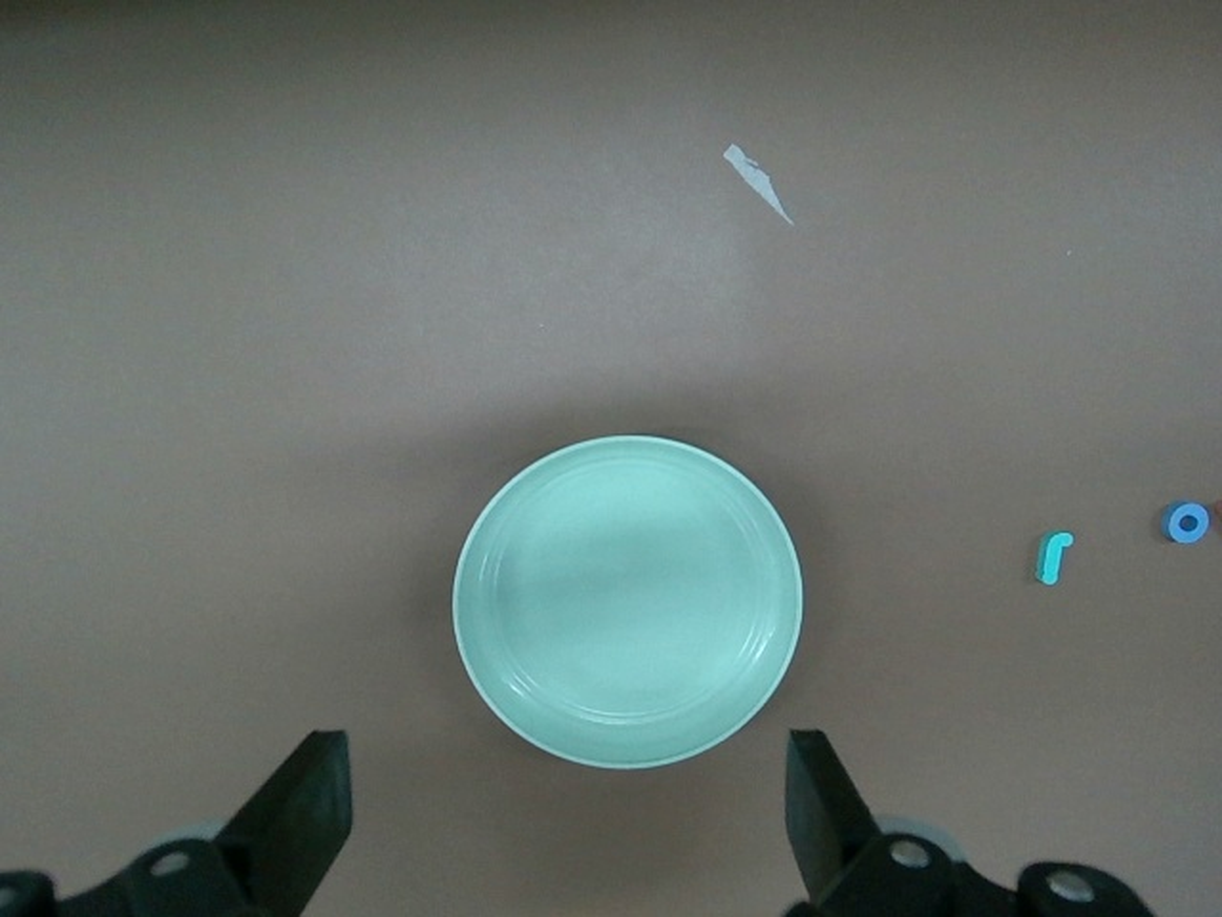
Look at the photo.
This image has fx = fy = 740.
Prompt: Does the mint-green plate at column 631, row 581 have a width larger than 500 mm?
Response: no

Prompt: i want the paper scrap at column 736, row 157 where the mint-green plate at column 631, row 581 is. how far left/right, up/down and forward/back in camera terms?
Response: left 57 mm, down 237 mm, forward 36 mm

